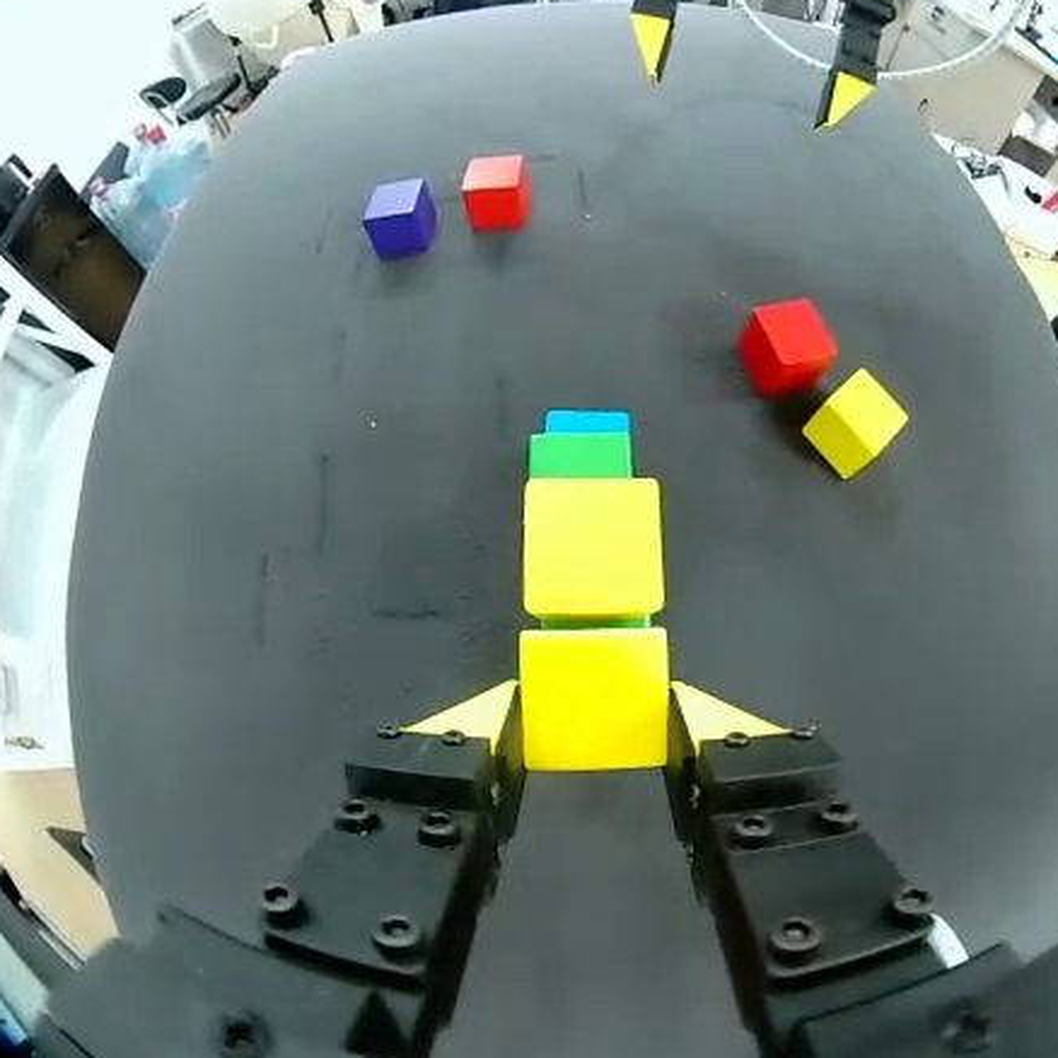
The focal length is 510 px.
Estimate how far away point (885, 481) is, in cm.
21.2
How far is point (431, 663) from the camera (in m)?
0.190
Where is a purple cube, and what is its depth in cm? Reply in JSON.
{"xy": [402, 213], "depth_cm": 22.1}
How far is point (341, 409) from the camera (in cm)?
22.2
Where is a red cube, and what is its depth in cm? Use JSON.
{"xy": [498, 194], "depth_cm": 23.0}
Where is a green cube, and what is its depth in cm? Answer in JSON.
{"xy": [556, 455], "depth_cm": 15.4}
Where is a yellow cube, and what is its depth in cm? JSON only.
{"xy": [595, 684], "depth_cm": 9.9}
